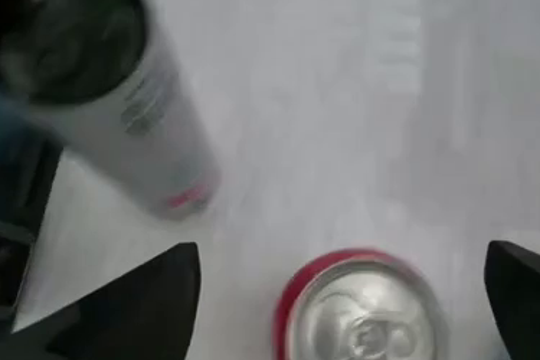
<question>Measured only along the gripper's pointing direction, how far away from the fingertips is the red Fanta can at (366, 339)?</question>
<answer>3.3 cm</answer>
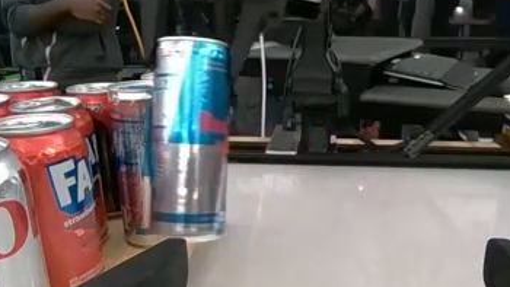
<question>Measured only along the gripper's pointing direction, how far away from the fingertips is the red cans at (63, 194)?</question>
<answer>17.8 cm</answer>
